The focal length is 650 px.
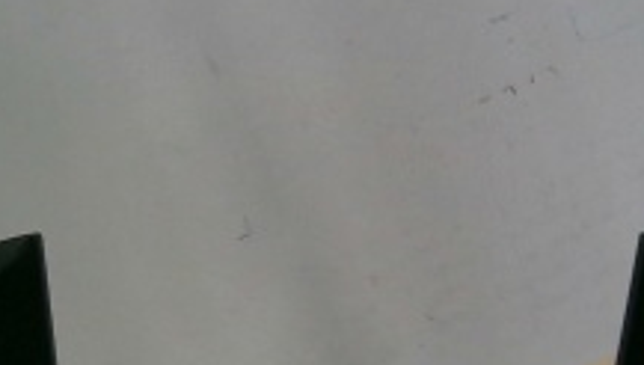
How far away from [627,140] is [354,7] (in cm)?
12.2

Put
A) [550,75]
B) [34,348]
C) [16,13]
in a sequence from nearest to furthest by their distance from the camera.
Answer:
[34,348], [16,13], [550,75]

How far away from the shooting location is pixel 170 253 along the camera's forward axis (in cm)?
25.0

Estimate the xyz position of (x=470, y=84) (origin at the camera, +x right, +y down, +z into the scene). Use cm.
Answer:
(5.8, -3.8, 26.2)

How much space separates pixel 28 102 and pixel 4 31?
28 mm

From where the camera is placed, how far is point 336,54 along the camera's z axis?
0.255 m

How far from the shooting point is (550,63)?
0.870 feet

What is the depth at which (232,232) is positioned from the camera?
0.827 ft

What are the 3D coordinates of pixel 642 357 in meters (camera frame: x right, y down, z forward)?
(0.047, 0.026, 0.096)

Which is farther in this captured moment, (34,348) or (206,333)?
(206,333)

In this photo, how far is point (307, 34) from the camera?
0.254 meters

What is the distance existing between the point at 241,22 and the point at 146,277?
106 mm

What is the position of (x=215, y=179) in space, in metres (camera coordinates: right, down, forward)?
(-0.042, -0.001, 0.251)

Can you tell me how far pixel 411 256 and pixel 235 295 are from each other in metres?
0.072

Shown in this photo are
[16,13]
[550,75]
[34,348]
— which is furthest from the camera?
[550,75]

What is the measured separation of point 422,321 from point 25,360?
19.7 centimetres

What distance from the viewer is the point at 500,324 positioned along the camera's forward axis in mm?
265

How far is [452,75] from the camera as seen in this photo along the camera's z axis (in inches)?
10.26

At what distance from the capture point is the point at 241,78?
0.824ft

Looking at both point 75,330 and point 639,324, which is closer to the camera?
point 639,324

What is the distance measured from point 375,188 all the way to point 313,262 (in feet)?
0.126

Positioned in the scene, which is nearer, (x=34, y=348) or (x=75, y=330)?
(x=34, y=348)

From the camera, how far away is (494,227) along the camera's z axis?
0.867 feet
